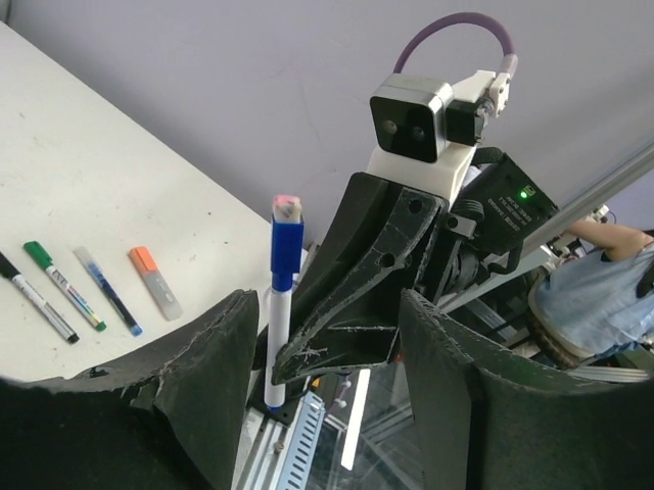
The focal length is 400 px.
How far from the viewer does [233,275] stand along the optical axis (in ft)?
2.160

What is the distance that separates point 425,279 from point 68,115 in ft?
2.253

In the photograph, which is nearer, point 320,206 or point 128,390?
point 128,390

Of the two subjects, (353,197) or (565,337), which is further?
(565,337)

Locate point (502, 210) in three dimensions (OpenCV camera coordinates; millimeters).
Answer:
(119, -26, 271)

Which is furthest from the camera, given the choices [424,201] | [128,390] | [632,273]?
[632,273]

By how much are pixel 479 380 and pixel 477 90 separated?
19.1cm

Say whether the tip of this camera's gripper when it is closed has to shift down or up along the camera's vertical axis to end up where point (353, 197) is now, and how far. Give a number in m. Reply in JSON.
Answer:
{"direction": "up", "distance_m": 0.048}

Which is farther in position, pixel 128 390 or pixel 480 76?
pixel 480 76

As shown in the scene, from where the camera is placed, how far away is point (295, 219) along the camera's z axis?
0.151 m

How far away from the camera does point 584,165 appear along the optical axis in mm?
648

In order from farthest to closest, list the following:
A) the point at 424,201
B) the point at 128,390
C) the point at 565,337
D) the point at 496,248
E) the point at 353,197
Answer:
1. the point at 565,337
2. the point at 496,248
3. the point at 353,197
4. the point at 424,201
5. the point at 128,390

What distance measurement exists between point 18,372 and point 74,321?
0.249ft

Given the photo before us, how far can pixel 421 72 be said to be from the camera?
0.621 metres

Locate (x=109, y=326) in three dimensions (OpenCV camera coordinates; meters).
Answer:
(-0.265, 0.094, 0.484)

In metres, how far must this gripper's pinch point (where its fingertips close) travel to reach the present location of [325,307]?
0.045

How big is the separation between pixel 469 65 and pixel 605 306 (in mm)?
1452

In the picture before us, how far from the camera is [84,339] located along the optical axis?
45.6 centimetres

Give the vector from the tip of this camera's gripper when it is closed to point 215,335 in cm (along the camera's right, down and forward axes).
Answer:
(-2.7, 0.3, -5.2)

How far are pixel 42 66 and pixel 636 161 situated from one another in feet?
3.279

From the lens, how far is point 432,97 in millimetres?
207

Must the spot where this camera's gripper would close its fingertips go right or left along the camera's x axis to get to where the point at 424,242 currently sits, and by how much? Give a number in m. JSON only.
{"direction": "right", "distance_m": 0.052}

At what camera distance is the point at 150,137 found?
0.747 m

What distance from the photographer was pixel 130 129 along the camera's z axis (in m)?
0.726

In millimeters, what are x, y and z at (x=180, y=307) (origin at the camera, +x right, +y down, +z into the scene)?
(-205, 82, 557)

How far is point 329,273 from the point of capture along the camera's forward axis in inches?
8.34

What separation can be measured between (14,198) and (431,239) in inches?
21.57
